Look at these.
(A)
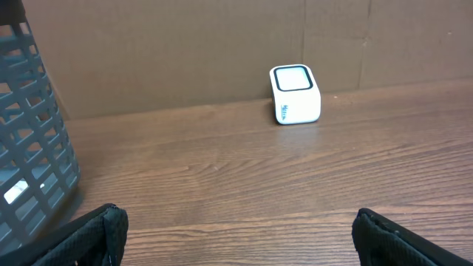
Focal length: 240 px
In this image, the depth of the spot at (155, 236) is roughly 28.7 centimetres.
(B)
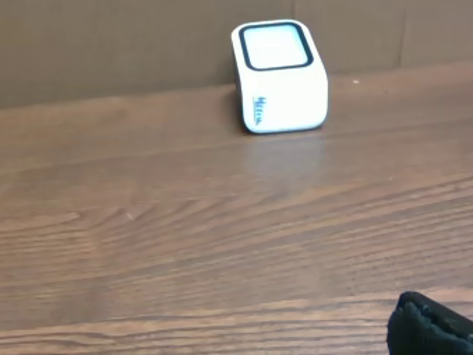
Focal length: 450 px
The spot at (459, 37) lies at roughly 64.6 centimetres from the camera.
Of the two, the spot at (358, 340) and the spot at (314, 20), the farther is the spot at (314, 20).
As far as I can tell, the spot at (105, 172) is 43.5 centimetres from the camera.
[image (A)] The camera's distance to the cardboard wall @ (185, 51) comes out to 57.3 centimetres.
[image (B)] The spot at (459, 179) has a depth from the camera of 41.1 centimetres.
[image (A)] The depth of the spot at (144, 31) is 55.1 centimetres.
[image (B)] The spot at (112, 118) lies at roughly 53.3 centimetres from the camera.
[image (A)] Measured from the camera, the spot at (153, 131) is 52.0 centimetres away.
